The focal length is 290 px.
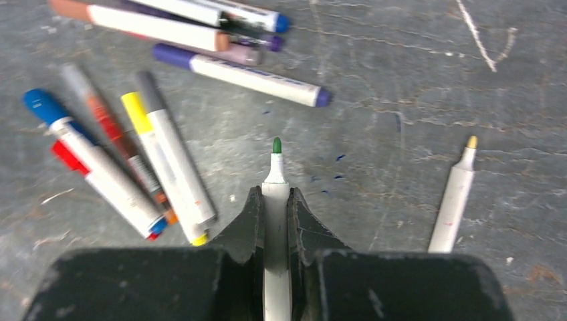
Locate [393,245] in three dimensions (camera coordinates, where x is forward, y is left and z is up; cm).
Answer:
(19.8, -7.7, -5.8)

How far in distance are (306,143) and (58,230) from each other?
0.744 ft

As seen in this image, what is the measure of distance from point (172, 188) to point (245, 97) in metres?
0.085

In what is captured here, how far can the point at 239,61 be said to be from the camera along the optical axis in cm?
18.8

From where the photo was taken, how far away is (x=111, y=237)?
23.8cm

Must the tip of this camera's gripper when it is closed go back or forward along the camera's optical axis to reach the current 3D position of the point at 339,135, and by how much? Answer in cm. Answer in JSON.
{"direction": "forward", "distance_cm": 4.3}

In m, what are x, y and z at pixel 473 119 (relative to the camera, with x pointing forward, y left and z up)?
(0.177, -0.118, 0.026)

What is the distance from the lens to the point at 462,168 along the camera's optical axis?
0.177 m

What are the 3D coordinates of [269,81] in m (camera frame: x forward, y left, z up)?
(0.184, 0.008, 0.051)

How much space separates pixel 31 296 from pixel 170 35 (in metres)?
0.272

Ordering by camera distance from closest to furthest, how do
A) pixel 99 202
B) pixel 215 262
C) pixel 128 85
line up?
pixel 215 262 → pixel 128 85 → pixel 99 202

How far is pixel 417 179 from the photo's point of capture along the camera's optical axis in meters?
0.188

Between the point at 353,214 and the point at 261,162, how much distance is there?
0.074 meters

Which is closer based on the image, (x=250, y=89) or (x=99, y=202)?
(x=250, y=89)

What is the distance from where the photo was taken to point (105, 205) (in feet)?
0.768

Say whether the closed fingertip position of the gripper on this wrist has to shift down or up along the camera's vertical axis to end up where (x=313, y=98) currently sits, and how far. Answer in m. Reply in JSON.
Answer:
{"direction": "up", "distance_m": 0.056}

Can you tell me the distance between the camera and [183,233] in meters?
0.226

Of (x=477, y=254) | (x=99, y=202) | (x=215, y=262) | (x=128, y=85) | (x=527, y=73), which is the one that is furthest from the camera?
(x=99, y=202)

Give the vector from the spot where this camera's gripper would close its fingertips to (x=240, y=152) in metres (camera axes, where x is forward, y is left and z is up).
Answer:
(0.057, 0.028, 0.023)

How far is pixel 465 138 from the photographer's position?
0.179m

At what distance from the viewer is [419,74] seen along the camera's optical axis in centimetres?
17.8

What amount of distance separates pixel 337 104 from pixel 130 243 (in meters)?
0.197

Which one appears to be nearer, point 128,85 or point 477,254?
point 477,254

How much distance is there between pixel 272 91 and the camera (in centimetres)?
18.6

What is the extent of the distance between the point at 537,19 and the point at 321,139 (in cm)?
13.9

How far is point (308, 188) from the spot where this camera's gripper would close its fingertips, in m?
0.056
